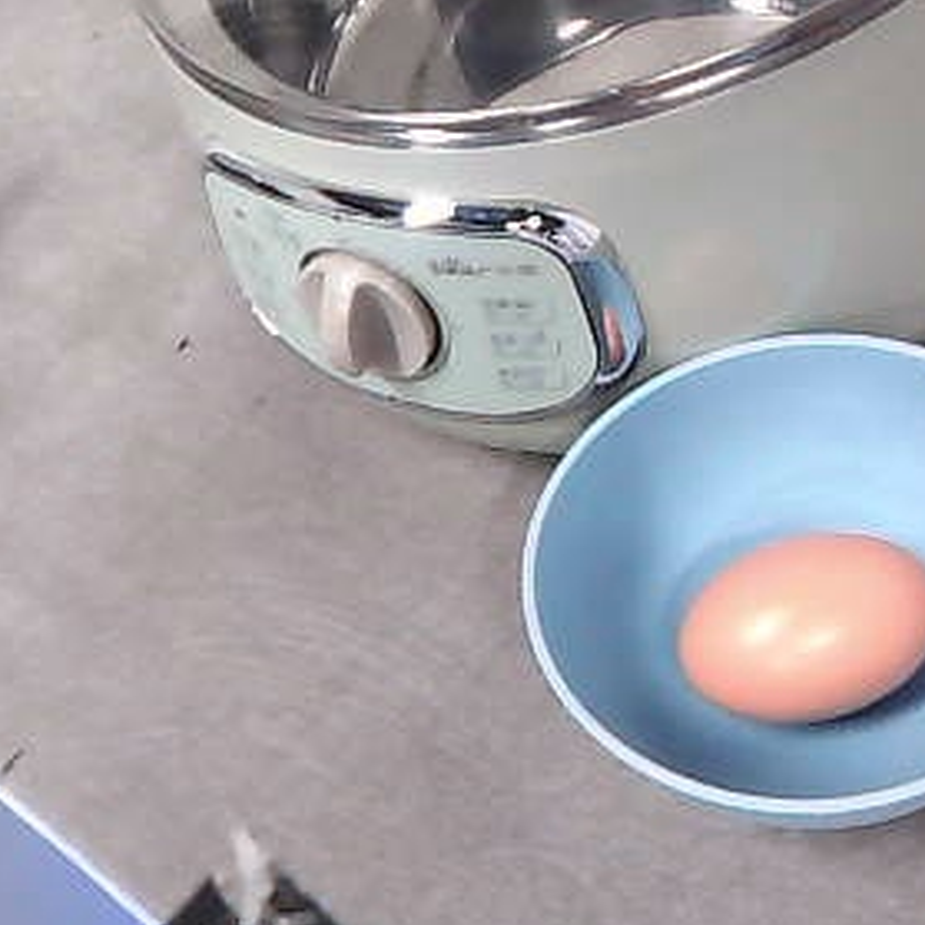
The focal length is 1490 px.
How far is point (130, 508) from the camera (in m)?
0.480
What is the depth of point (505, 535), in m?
0.427
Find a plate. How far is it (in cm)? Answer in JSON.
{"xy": [628, 664], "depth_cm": 37.3}
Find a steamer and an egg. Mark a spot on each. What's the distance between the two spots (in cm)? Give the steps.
Steamer: at (754, 193), depth ≈ 32.1 cm
Egg: at (807, 621), depth ≈ 33.9 cm
Offset in the image plane ≈ 9.3 cm
Depth offset = 33.9 - 32.1 = 1.8 cm
Distance = √(offset in the image plane² + depth offset²) = √(9.3² + 1.8²) = 9.5 cm
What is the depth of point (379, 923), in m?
0.382
